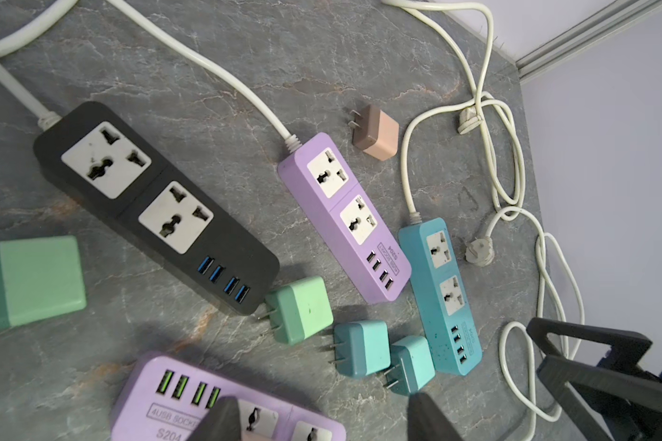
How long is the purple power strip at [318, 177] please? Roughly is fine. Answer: 158 mm.
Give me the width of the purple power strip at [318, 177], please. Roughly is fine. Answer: 57 mm.
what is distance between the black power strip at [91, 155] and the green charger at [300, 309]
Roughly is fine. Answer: 168 mm.
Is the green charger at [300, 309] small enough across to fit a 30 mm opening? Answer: No.
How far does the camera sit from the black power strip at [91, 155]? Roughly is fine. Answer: 188 mm.
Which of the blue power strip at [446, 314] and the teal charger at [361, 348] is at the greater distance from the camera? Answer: The blue power strip.
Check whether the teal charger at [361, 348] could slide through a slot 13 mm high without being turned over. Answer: No.
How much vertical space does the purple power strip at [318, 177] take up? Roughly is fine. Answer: 32 mm.
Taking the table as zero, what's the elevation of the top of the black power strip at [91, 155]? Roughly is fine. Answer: 31 mm.
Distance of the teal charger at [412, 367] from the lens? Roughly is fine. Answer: 306 mm.
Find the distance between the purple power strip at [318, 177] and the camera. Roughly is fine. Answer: 286 mm.
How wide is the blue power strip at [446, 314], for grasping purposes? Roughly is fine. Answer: 55 mm.
